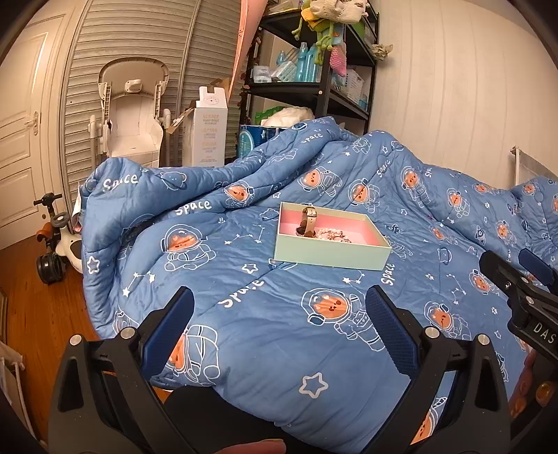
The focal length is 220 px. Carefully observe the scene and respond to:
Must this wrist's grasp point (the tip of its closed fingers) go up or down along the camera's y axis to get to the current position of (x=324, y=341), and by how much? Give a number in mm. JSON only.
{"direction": "down", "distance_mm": 90}

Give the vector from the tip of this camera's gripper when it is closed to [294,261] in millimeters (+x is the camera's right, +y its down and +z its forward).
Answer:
(27, 23, 214)

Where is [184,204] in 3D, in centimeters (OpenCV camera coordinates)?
(-18.8, -4.3, 40.0)

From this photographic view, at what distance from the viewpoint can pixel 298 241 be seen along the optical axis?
32.9 centimetres

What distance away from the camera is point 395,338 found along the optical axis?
0.07m

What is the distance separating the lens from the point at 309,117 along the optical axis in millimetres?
898

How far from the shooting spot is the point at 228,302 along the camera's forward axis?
0.774ft

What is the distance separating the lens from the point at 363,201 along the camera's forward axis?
0.56 m

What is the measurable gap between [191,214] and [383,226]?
472 millimetres

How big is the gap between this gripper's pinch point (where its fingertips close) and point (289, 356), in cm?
10.6

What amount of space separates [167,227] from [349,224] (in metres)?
0.38

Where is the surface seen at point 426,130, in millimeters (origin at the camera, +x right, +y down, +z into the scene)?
(1027, -660, 1113)

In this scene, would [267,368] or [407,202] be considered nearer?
[267,368]

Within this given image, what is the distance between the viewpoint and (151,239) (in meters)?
0.29

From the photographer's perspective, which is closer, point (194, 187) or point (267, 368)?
point (267, 368)

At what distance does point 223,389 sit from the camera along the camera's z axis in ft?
0.53

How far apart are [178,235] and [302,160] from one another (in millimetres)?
381

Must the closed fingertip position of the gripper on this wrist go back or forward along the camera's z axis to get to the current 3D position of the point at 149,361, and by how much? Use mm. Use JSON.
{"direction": "back", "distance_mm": 74}

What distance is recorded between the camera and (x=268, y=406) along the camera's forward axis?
0.14m

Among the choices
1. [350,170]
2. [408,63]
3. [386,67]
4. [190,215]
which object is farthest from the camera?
[386,67]

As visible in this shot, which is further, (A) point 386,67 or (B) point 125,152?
(A) point 386,67

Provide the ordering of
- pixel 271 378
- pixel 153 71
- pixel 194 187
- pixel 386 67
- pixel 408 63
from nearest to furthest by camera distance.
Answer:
pixel 271 378
pixel 194 187
pixel 153 71
pixel 408 63
pixel 386 67

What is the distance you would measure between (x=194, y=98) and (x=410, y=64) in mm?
1642

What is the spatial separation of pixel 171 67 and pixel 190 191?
1368mm

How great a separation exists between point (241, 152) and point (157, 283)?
643 mm

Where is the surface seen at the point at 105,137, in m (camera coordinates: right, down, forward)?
(-0.945, -0.483, 0.812)

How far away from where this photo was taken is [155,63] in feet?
2.93
